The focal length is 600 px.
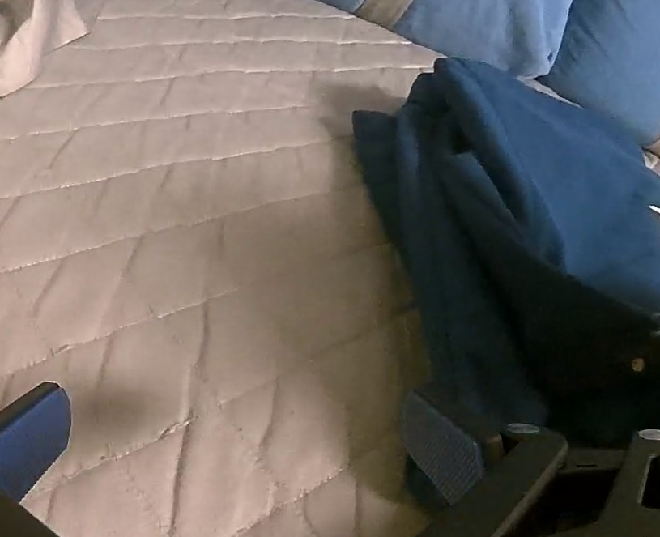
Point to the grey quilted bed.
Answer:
(161, 219)

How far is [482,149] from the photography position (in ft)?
0.90

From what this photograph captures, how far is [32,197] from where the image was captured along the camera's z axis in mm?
241

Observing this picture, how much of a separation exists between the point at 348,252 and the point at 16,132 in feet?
0.59

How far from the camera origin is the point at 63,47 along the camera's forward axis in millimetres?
335

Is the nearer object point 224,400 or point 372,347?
point 224,400

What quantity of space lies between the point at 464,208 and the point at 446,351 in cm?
6.4

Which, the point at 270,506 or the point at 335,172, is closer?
the point at 270,506

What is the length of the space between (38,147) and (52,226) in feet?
0.19

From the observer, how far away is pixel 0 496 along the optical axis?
2.71 inches

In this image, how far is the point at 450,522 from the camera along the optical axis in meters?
0.07

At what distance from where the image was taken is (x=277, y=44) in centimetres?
45.2

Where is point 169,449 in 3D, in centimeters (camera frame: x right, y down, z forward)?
(-5.3, 6.2, 19.1)

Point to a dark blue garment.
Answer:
(525, 219)

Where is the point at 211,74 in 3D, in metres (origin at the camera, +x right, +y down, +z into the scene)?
(-0.077, -0.131, 0.380)

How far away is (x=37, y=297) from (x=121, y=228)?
0.179ft

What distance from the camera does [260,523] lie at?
0.608 ft

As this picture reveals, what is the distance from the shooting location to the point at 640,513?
0.07 m

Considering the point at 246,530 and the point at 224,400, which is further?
the point at 224,400
